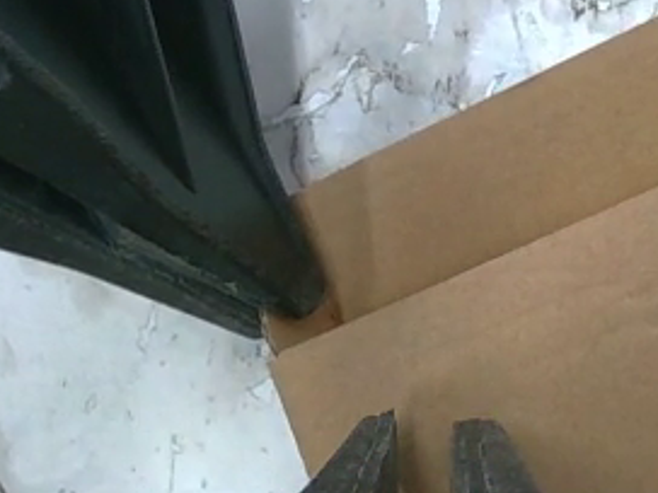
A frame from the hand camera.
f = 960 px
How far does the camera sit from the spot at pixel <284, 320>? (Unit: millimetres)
Around 174 millimetres
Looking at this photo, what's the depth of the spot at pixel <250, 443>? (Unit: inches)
Around 8.0 inches
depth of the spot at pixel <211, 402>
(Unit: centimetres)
Around 20.7 centimetres
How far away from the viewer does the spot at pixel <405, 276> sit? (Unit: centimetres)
Around 17.8 centimetres
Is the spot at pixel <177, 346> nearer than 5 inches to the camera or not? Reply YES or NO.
NO
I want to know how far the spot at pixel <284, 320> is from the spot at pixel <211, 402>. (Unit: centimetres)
Around 4.2 centimetres
